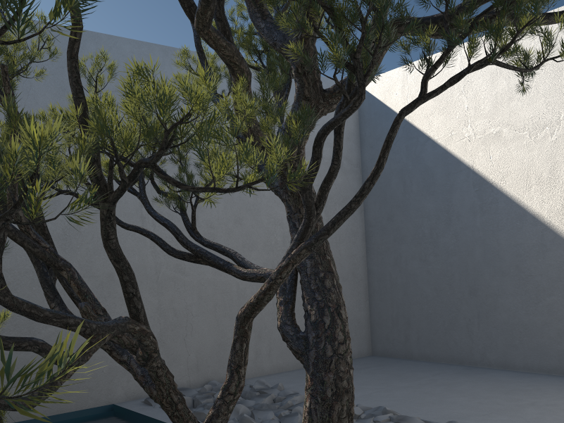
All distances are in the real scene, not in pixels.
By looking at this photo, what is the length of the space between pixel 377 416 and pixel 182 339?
1.91 metres

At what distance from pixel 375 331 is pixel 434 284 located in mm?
892

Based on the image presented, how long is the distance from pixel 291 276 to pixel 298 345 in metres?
0.25

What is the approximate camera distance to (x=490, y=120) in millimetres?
5149

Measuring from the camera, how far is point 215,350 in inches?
200

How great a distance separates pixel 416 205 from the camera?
18.9ft

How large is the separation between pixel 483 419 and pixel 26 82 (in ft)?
12.1

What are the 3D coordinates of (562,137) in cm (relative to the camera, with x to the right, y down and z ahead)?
(209, -55, 466)

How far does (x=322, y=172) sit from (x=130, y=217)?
2.01m

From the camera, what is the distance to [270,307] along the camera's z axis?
5460 millimetres

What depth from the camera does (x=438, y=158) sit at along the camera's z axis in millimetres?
5559

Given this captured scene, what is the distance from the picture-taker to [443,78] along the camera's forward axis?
5.53 meters

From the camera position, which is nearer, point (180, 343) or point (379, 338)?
point (180, 343)

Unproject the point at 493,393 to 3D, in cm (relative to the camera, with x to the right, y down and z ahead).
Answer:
(143, 124, 412)

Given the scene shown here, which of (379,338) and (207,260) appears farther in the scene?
(379,338)

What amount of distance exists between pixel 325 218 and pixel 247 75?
4244 mm

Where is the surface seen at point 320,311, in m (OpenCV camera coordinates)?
(0.12, 0.32, 1.97)

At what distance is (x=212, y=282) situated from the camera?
513 cm

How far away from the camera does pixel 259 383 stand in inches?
188

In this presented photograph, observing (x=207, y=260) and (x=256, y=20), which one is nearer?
(x=256, y=20)

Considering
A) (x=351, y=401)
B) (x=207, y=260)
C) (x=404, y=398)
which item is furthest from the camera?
(x=404, y=398)

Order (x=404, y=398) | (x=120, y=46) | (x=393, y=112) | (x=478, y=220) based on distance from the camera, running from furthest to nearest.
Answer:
1. (x=393, y=112)
2. (x=478, y=220)
3. (x=120, y=46)
4. (x=404, y=398)

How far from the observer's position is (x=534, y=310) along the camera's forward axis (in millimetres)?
4783
